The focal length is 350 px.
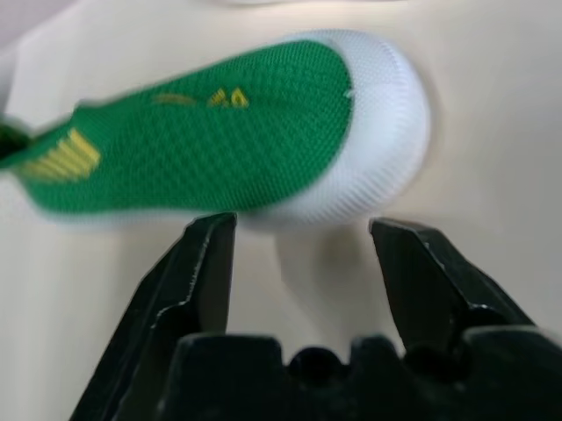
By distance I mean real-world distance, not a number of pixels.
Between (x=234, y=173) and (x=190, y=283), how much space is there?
51 mm

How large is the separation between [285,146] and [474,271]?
63mm

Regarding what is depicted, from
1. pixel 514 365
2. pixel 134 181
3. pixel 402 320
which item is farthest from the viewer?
pixel 134 181

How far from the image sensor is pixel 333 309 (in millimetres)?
106

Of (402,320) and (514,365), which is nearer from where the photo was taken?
(514,365)

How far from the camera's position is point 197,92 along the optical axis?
133mm

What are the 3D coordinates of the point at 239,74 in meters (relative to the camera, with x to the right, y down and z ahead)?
(-0.014, -0.051, 0.129)

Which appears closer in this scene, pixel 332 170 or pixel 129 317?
pixel 129 317

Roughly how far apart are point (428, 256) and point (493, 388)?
2.8 centimetres

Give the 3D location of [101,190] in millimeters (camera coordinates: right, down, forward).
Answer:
(-66, -8, 130)

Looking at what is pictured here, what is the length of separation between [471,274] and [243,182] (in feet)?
0.223

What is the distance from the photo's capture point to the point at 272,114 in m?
0.112

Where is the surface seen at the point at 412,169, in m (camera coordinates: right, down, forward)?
(0.043, -0.013, 0.110)

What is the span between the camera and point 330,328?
0.340 ft

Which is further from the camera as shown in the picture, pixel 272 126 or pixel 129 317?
pixel 272 126

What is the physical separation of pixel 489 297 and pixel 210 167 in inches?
3.25

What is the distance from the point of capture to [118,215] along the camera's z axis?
134 millimetres

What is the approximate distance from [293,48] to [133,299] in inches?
4.14

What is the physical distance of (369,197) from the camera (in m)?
0.109

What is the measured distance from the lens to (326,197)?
0.107 metres

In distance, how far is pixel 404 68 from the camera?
0.364 ft

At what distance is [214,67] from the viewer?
0.138 m

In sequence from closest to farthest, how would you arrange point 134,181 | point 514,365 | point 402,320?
1. point 514,365
2. point 402,320
3. point 134,181
